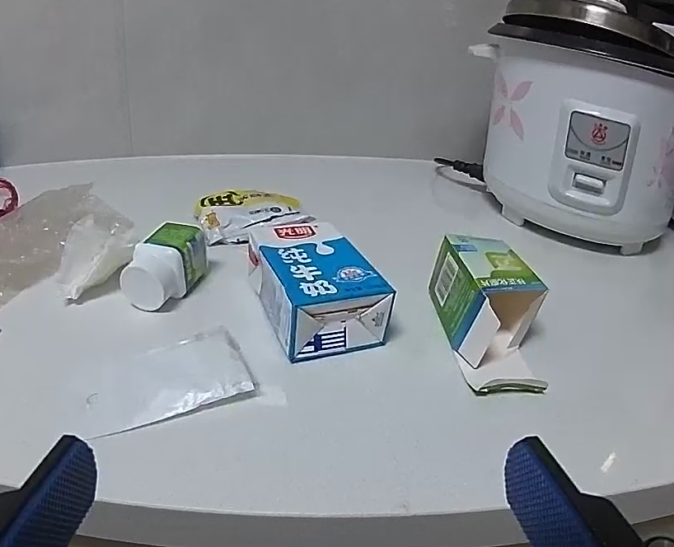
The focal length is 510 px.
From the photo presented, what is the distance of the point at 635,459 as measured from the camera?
0.237 meters

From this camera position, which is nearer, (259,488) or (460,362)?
(259,488)

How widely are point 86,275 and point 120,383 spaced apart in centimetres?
10.6

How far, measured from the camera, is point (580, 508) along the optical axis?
7.8cm

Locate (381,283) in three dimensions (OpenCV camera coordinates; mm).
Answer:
(27, 6, 306)

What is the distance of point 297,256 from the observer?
13.06 inches

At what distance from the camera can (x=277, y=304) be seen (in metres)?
0.309

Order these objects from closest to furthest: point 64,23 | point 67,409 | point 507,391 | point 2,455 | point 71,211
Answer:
point 2,455, point 67,409, point 507,391, point 71,211, point 64,23

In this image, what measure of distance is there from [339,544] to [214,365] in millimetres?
121

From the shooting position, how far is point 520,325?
1.013 feet

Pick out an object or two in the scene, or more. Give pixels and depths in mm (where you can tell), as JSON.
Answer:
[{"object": "clear pouch", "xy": [174, 380]}, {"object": "white bottle", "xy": [166, 264], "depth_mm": 334}, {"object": "open green box", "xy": [491, 301], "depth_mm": 297}, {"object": "rice cooker", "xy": [594, 128], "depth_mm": 401}, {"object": "blue milk carton", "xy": [322, 289], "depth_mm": 297}]

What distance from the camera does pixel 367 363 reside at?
1.002 ft

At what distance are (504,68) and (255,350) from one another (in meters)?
0.376

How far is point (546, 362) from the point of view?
1.029 feet

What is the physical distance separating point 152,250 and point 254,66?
15.05 inches

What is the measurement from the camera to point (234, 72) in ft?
2.039

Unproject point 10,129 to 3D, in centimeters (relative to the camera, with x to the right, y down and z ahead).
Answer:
(-48.5, -22.5, 62.9)

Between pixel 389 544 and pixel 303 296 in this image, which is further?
pixel 303 296
